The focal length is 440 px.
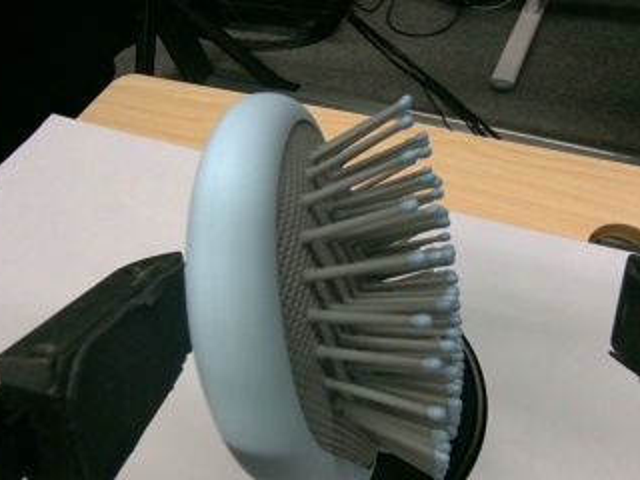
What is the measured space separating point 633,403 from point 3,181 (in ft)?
1.757

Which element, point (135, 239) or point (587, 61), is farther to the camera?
point (587, 61)

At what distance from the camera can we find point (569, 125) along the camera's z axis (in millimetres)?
1147

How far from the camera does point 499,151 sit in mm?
362

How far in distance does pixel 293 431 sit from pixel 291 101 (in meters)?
0.049

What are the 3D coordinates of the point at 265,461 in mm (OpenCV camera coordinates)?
(-7, 31, 61)

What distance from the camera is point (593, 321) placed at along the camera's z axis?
25.1cm

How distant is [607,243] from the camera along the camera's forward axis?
299 millimetres

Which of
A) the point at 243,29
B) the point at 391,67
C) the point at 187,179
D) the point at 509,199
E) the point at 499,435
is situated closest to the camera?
the point at 499,435

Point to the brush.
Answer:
[241,301]

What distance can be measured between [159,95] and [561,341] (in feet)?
1.531

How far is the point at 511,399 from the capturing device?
24.0cm

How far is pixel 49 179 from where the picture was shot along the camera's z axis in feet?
1.393

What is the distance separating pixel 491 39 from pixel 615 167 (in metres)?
1.274

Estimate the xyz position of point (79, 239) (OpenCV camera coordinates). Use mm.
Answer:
(-197, -1, 378)

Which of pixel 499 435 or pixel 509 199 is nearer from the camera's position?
pixel 499 435

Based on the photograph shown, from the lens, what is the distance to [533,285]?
0.271 metres

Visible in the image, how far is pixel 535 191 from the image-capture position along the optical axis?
0.333 m
